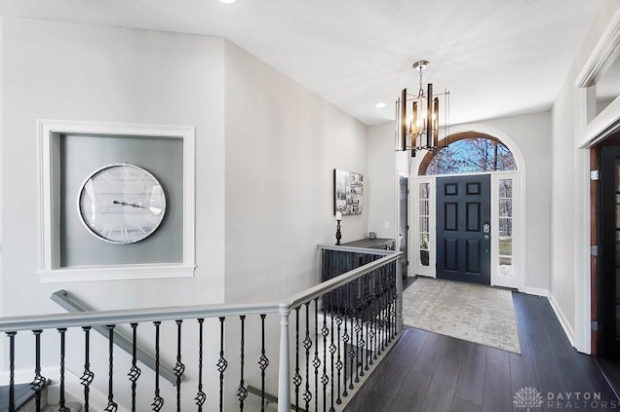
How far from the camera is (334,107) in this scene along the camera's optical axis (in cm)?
431

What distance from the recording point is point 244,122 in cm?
278

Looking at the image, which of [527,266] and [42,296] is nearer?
[42,296]

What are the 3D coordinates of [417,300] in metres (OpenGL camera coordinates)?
(1.64, -1.44, -4.17)

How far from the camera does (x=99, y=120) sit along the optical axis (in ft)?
7.73

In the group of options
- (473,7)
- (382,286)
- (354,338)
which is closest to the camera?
(473,7)

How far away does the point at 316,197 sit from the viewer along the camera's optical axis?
390cm

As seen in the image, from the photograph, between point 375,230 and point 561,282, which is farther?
point 375,230

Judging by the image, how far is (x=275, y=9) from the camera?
2.18m

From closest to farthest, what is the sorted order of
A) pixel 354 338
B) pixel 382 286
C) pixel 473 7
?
pixel 473 7, pixel 382 286, pixel 354 338

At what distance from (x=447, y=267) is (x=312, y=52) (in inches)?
179

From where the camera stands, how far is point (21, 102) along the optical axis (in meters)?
2.23

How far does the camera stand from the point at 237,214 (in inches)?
107

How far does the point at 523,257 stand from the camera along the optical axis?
4595mm

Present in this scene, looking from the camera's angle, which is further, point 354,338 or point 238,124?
point 354,338

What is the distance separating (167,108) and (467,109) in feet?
14.0

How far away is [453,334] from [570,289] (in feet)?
4.31

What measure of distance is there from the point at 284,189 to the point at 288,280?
3.65 feet

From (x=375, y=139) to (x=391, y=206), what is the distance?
4.29 ft

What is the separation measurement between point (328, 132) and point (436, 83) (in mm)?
1553

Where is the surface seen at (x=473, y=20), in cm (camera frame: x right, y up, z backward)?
(136, 155, -228)

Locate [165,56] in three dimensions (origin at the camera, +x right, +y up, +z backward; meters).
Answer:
(-1.32, 1.36, -2.48)

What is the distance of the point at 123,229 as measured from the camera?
2.47 metres
